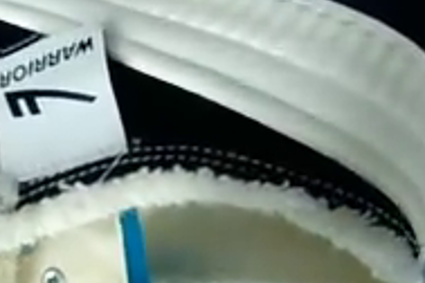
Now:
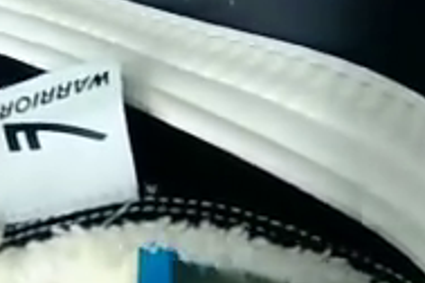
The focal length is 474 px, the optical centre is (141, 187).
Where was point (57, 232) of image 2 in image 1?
[63, 188]
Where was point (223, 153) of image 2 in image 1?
[196, 94]
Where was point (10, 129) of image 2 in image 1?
[11, 96]
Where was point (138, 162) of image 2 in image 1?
[124, 119]
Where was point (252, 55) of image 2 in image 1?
out of view
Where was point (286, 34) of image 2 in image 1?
out of view
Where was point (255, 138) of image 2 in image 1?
[223, 77]
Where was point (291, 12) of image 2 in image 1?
out of view
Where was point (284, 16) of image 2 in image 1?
out of view
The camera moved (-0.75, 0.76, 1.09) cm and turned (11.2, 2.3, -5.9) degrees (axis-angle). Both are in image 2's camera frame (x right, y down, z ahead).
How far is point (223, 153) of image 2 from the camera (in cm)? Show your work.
In image 1: (196, 94)
Lens distortion: small
Corrected for the turn = (196, 94) rotated by (-11.2, -2.3, 5.9) degrees = (180, 193)
Parallax in x = 180 - 223 = -43 px
Pixels from centre = 180 - 141 = 39 px
Depth = (focal length × move right - pixels from centre × move ahead) / parallax = (474 × (-0.75) - 39 × 1.09) / (-43) = (-355.5 - 42.51) / (-43) = -398.01 / (-43) = 9.3 cm
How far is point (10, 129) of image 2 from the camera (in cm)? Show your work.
In image 1: (11, 96)
Lens distortion: too large to triangulate
Estimated depth ≈ 10.6 cm
